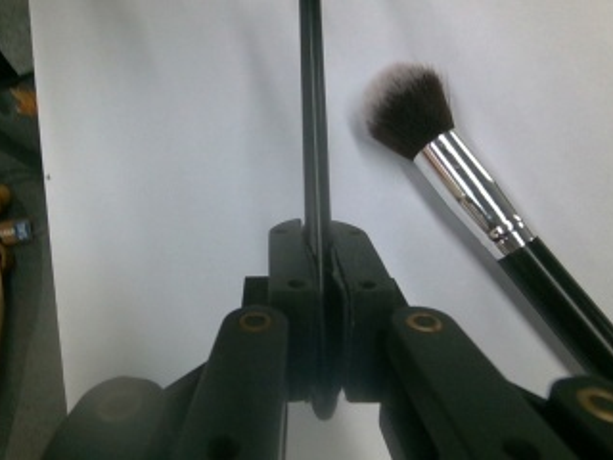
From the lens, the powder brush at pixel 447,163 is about 16.4 centimetres away.
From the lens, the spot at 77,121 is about 19.8 centimetres away.
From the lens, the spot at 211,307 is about 17.2 centimetres away.
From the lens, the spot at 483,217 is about 16.1 centimetres away.
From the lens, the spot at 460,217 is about 16.9 centimetres away.
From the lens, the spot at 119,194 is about 18.7 centimetres away.
